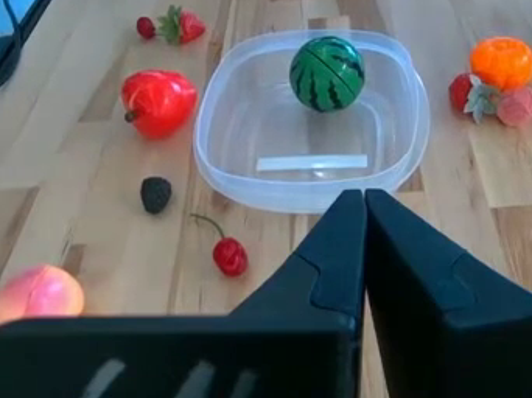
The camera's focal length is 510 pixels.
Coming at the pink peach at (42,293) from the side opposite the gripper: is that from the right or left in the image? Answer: left
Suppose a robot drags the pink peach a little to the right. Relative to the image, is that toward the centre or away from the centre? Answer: toward the centre
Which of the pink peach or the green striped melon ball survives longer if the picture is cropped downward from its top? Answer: the pink peach
